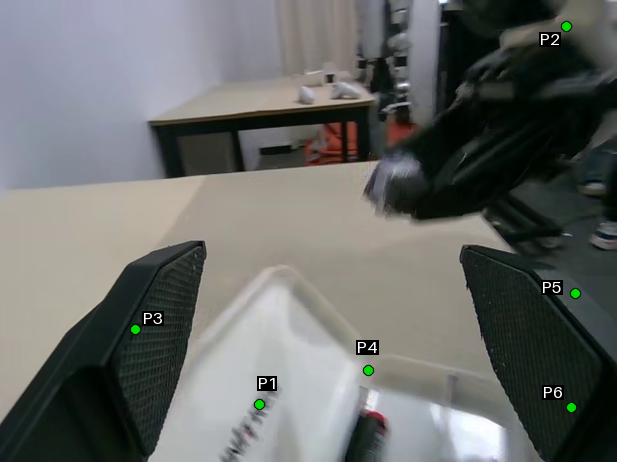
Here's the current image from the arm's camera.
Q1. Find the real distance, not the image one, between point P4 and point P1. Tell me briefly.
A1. The distance of point P4 from point P1 is about 3.8 in.

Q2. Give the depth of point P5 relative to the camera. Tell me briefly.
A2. Measured from the camera, point P5 is 2.7 in away.

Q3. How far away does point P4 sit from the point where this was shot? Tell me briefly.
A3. Relative to the camera, point P4 sits at a depth of 10.3 in.

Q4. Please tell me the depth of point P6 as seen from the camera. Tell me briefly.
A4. Point P6 is at a depth of 2.4 in.

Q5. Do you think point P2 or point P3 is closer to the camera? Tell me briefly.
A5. Weighing point P2 against point P3 for camera distance, the nearer is point P3.

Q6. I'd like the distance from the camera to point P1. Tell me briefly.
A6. Point P1 lies at roughly 7.6 in from the camera.

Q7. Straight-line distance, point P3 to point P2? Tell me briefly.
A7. The 3D distance between point P3 and point P2 comes to 8.0 in.

